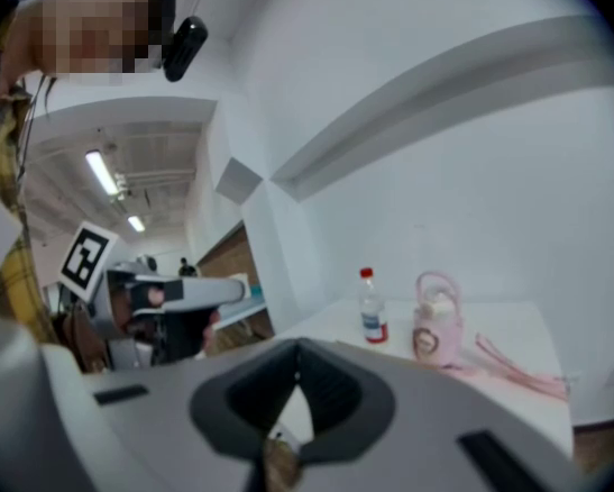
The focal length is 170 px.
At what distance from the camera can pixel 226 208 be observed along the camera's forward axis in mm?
1509

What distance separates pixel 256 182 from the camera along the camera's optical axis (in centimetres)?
86.6

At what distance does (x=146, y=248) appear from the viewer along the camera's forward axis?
13.162ft

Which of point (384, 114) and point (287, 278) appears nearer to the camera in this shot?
point (384, 114)

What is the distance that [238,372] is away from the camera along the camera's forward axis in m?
0.057

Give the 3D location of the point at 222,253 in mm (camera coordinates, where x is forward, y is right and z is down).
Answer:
(2350, -1254, 98)

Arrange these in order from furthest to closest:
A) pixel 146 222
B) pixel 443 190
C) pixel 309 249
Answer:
pixel 146 222
pixel 309 249
pixel 443 190

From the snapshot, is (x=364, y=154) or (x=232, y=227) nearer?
(x=364, y=154)

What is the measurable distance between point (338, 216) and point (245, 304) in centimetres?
97.3

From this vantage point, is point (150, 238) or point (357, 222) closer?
point (357, 222)

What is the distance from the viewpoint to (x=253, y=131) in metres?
0.832

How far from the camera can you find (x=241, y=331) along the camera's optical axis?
2.287 metres

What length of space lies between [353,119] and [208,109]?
95.3 cm

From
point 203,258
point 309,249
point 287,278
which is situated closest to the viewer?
point 287,278

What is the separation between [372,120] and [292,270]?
72.7cm

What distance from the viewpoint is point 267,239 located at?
0.902 m

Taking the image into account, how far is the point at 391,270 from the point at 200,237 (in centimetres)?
325.4

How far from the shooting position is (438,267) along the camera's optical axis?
19.68 inches

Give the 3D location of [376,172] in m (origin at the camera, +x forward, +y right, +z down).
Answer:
(0.598, 0.263, -0.278)

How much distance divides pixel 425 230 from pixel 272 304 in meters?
0.913

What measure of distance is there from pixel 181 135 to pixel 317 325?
2913 mm

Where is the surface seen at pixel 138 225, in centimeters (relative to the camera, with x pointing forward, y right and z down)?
(353.1, -474.0, -68.2)

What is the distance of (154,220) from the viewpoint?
13.261 ft
